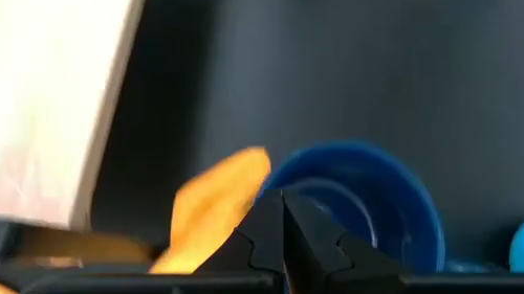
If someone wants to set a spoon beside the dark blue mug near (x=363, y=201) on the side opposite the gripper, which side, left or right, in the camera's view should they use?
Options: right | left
right
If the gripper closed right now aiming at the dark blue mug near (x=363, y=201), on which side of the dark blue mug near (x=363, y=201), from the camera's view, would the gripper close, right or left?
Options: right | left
left
